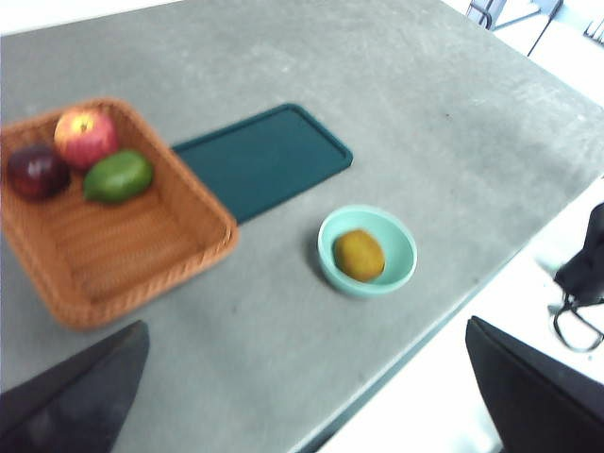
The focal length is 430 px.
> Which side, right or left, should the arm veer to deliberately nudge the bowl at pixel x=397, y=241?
right
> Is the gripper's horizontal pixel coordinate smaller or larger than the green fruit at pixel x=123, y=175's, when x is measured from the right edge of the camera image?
smaller
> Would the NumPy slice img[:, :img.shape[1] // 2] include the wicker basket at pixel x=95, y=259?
yes
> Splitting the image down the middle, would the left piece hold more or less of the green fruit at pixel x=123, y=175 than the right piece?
more
